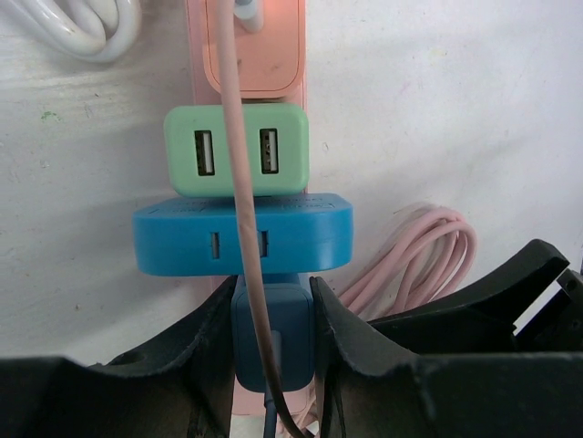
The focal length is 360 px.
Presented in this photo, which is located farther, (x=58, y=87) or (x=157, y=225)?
(x=58, y=87)

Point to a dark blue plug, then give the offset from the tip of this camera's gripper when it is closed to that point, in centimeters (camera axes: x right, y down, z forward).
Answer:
(284, 351), offset (0.4, 1.8, -3.3)

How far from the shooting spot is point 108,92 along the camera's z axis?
0.451ft

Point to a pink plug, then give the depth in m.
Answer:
(255, 46), 0.110 m

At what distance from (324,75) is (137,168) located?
110mm

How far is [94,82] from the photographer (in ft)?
0.440

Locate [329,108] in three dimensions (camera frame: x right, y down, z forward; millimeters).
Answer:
(18, -64, 200)

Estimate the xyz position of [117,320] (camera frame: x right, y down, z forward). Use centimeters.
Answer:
(-8.1, 4.4, 15.9)

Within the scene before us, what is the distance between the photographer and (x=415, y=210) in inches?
10.49

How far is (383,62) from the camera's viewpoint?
0.216m

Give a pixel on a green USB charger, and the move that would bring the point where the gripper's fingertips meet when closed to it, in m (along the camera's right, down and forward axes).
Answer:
(189, 168), offset (-0.024, -0.041, -0.041)

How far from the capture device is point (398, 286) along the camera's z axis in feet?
0.908

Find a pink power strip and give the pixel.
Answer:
(197,64)

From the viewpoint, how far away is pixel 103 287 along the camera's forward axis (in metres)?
0.152

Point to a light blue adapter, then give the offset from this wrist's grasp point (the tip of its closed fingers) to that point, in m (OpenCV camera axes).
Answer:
(182,239), offset (-0.026, -0.019, -0.042)

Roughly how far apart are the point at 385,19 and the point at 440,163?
0.370 ft

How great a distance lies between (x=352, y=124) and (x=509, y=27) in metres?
0.186

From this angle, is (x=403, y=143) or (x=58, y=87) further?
(x=403, y=143)

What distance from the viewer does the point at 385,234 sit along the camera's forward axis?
25.3 cm

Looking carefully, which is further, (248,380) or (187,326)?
(248,380)

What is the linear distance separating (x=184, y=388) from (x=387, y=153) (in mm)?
208

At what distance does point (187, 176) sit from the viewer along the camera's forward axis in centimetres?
10.7
